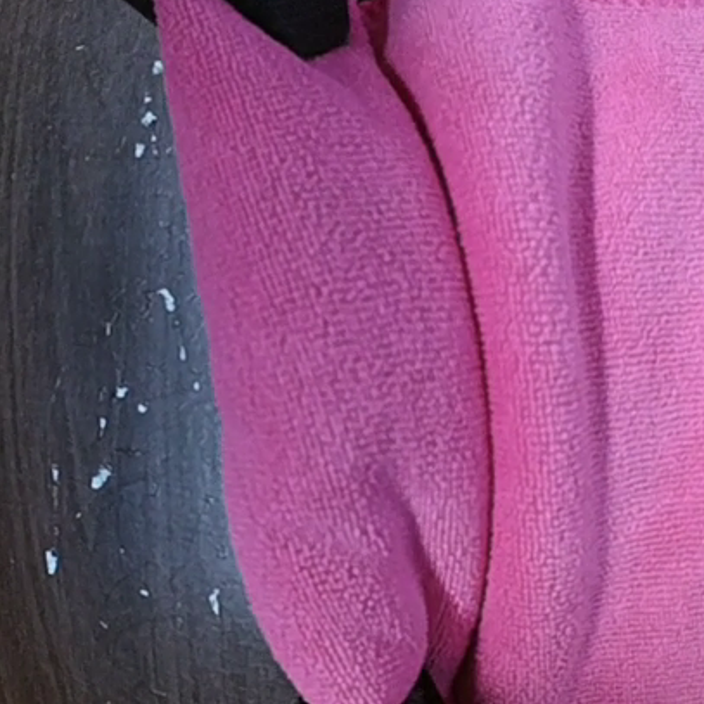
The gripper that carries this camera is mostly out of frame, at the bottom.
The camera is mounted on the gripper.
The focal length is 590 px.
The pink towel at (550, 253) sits 7.8 cm from the gripper's fingertips.
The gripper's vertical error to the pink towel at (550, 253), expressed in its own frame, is 7.0 cm up.
